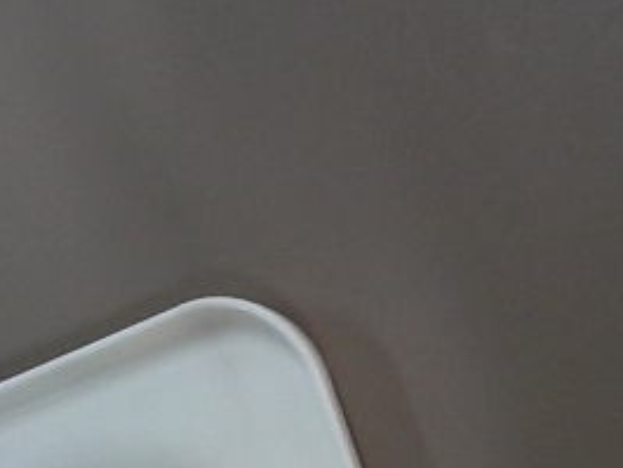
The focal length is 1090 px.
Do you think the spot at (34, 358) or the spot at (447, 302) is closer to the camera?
The spot at (447, 302)

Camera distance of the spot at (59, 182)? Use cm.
About 35.3 cm

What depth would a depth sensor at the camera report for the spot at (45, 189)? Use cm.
About 35.5 cm

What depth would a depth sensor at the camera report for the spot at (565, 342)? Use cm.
About 28.4 cm

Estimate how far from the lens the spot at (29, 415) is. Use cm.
About 35.9 cm

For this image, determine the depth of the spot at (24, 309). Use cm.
About 36.0 cm

